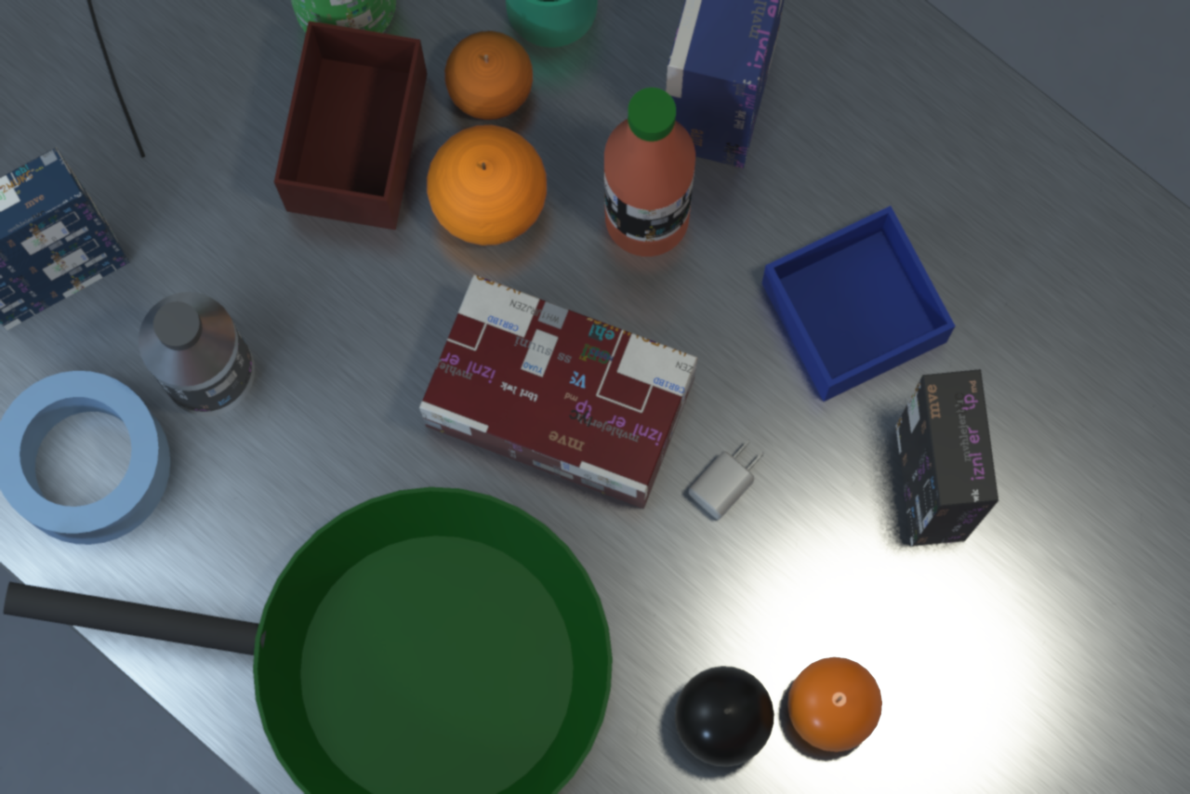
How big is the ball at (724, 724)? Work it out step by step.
Physical span: about 6.5 cm
Opposite edges: (724, 666), (724, 765)
Span in pixels = 765 - 666 = 99 px
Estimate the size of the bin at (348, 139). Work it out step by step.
Physical span: about 13.4 cm
Opposite edges: (332, 218), (370, 31)
Span in pixels = sqrt((370 - 332)^2 + (218 - 31)^2) = 191 px
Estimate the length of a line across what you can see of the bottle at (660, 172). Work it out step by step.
Physical span: about 5.8 cm
Opposite edges: (604, 172), (694, 172)
Span in pixels = 694 - 604 = 90 px
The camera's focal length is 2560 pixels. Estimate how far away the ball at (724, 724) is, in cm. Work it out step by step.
Depth = focal length * physical span / span in pixels = 2560 * 6.5 / 99 = 168.1 cm
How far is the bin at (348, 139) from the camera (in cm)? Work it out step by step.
Depth = focal length * physical span / span in pixels = 2560 * 13.4 / 191 = 179.6 cm
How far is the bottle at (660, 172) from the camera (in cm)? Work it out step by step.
Depth = focal length * physical span / span in pixels = 2560 * 5.8 / 90 = 165.0 cm
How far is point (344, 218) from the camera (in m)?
1.81
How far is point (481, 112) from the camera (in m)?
1.80
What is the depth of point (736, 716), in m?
1.68
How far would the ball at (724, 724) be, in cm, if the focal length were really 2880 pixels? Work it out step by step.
Depth = focal length * physical span / span in pixels = 2880 * 6.5 / 99 = 189.1 cm
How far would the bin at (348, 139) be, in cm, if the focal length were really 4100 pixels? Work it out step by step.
Depth = focal length * physical span / span in pixels = 4100 * 13.4 / 191 = 287.6 cm
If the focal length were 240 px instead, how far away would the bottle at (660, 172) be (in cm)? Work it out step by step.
Depth = focal length * physical span / span in pixels = 240 * 5.8 / 90 = 15.5 cm
